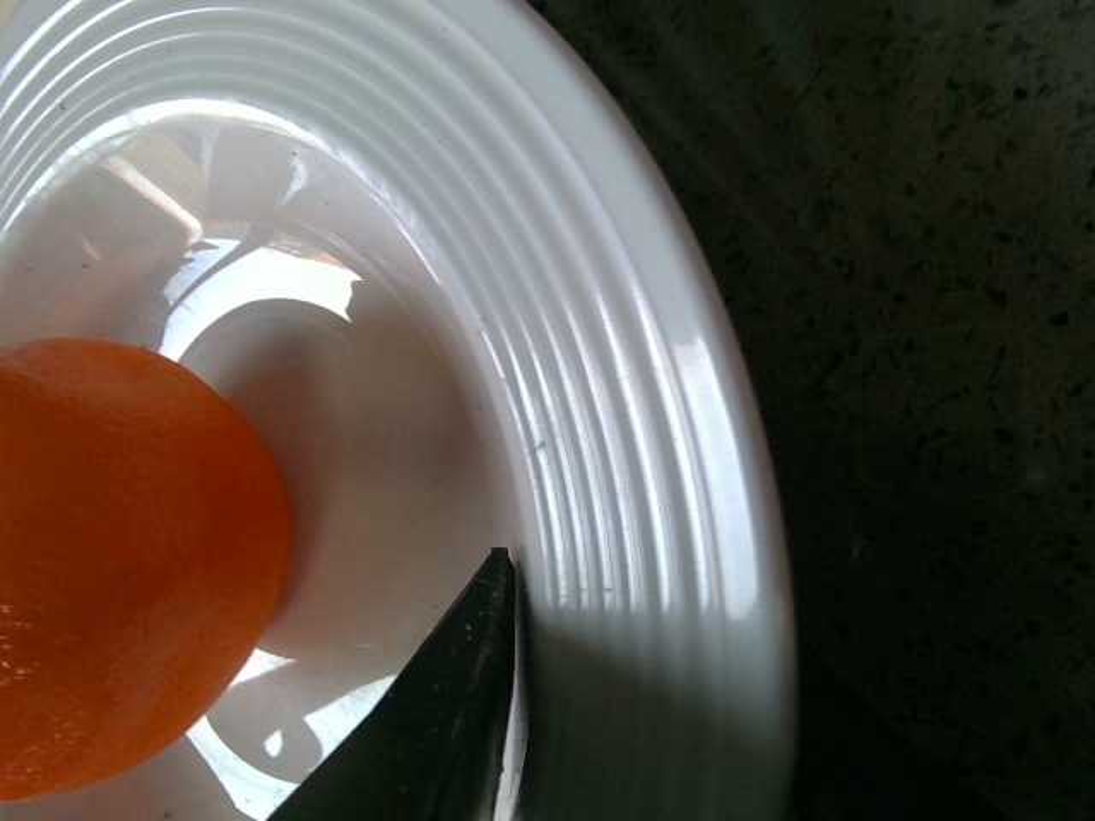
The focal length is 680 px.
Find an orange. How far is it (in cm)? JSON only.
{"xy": [146, 508], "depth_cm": 9.8}
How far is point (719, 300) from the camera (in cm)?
6.8
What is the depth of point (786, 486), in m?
0.097
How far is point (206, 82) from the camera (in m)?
0.105
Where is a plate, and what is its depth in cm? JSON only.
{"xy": [385, 214], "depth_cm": 9.3}
